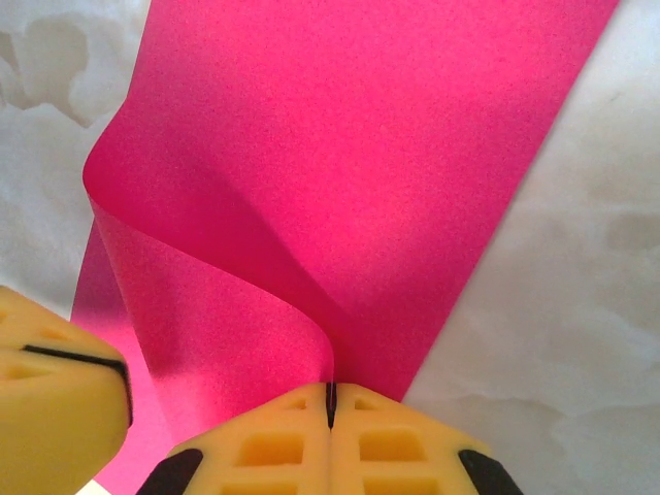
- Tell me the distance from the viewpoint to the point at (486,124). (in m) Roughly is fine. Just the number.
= 0.08
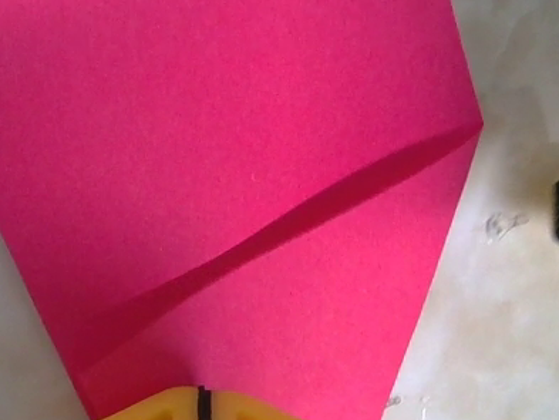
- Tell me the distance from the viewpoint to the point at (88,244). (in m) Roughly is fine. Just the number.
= 0.09
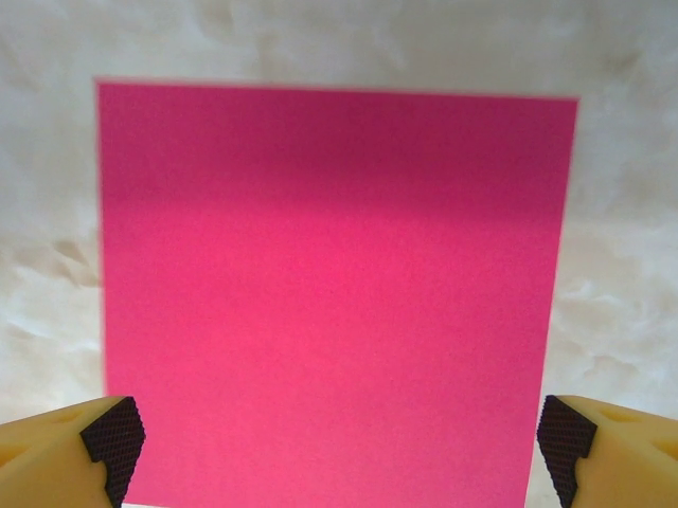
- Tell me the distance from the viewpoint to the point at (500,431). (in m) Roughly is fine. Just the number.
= 0.18
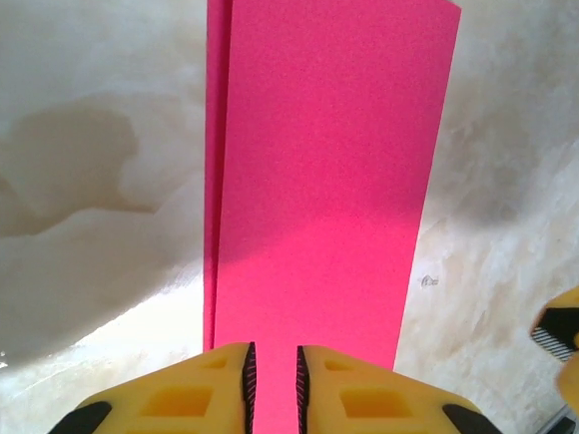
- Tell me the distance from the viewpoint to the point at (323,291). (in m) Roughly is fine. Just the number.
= 0.15
